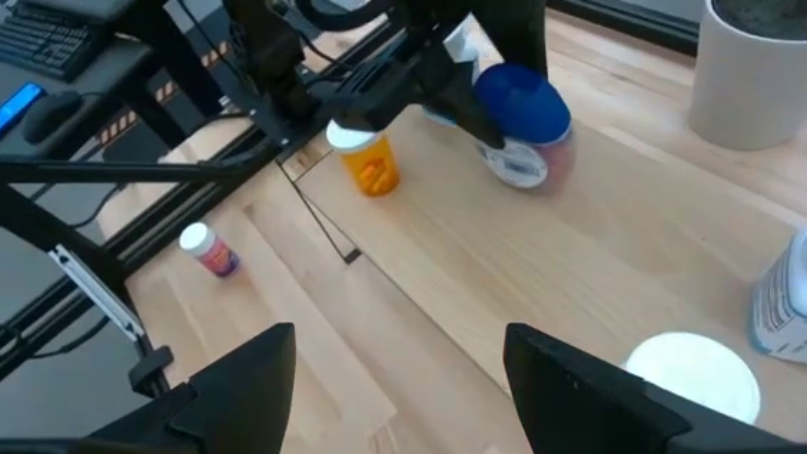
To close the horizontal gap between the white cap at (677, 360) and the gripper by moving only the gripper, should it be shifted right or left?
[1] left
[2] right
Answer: 2
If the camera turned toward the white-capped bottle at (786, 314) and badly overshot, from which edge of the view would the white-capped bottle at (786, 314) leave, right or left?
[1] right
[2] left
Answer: 2
